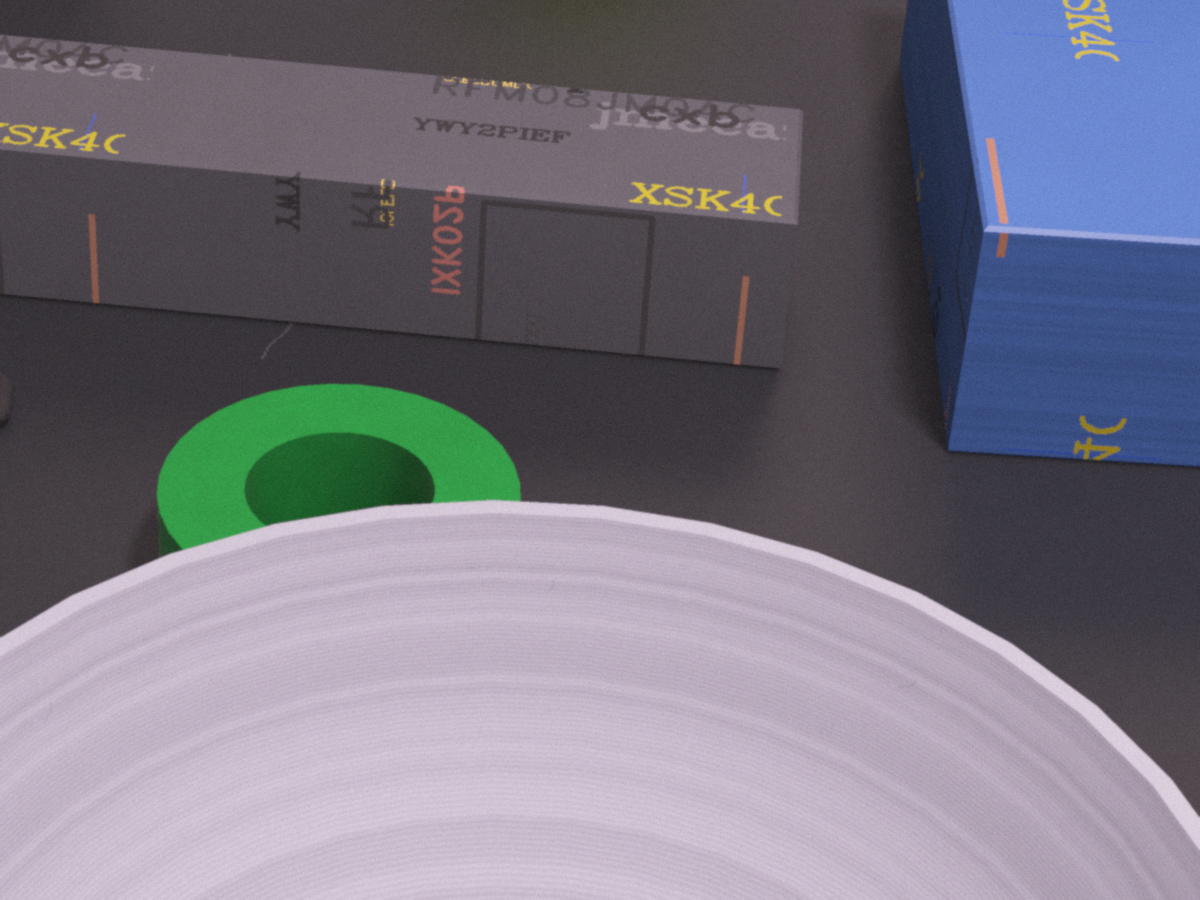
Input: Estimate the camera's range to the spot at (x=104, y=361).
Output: Around 55.1cm.
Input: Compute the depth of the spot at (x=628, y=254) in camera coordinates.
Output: Around 54.9cm.
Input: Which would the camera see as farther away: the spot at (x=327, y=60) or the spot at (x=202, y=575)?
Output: The spot at (x=327, y=60).
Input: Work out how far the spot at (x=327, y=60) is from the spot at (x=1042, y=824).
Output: Around 30.5cm.
